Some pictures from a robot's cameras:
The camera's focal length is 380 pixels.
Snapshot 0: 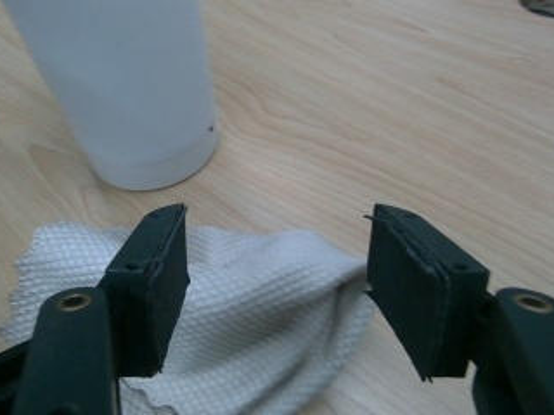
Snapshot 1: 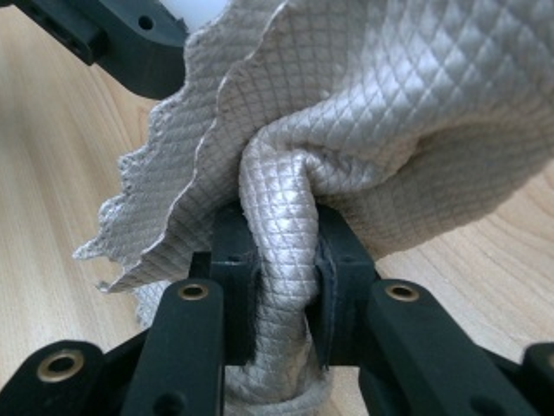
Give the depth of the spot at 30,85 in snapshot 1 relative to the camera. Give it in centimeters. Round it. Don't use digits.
Twenty-six centimetres
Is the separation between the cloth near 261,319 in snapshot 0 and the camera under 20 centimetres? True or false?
True
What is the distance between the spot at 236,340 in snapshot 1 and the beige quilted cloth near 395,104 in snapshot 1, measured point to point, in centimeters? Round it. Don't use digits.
Six centimetres
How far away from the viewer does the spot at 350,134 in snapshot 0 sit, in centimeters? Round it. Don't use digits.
Twenty-five centimetres
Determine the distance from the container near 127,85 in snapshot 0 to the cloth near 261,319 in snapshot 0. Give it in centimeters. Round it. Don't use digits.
Twelve centimetres
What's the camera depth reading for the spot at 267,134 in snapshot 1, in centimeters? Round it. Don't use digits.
Eight centimetres
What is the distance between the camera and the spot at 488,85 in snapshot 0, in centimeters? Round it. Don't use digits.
Twenty-eight centimetres
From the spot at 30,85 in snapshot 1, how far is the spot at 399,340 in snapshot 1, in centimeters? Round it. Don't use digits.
Thirty centimetres
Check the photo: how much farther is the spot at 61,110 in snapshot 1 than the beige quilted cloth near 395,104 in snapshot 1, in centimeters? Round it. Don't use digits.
Sixteen centimetres
